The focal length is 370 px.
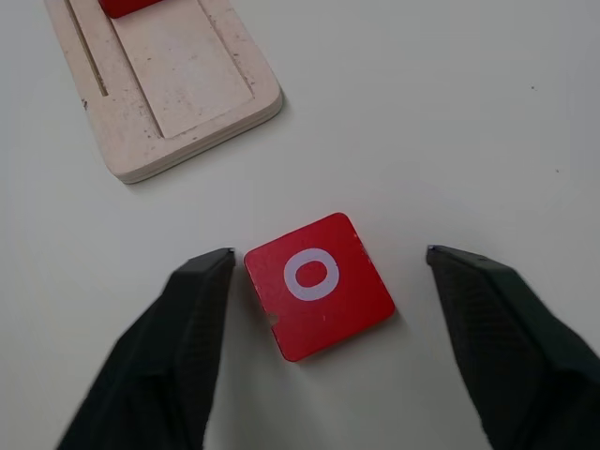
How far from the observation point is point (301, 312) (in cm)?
9.3

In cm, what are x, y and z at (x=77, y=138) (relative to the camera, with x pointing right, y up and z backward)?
(-7.1, 2.8, -12.0)

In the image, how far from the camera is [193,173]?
0.114 metres

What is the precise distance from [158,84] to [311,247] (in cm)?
7.5

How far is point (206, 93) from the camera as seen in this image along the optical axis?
11.9 cm

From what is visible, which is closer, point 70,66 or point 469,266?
point 469,266

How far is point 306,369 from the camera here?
0.096 metres

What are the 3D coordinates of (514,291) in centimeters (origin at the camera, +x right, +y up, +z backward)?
(4.3, -1.3, -7.1)

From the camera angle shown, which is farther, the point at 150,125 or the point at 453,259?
the point at 150,125

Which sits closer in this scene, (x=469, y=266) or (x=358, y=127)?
(x=469, y=266)

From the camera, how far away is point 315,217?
10.9 cm

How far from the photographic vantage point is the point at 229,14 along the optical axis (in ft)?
0.419

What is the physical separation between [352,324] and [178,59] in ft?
0.333

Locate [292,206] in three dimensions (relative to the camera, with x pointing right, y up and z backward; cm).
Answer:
(-0.1, 0.5, -11.0)

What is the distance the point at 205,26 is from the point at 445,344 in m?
0.126

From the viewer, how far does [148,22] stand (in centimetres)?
12.8

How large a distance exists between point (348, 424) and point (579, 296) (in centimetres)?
7.1

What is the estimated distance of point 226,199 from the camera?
112mm

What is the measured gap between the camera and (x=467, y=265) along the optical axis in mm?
83

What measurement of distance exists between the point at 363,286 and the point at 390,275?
0.013 m

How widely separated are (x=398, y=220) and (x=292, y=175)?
0.034 metres
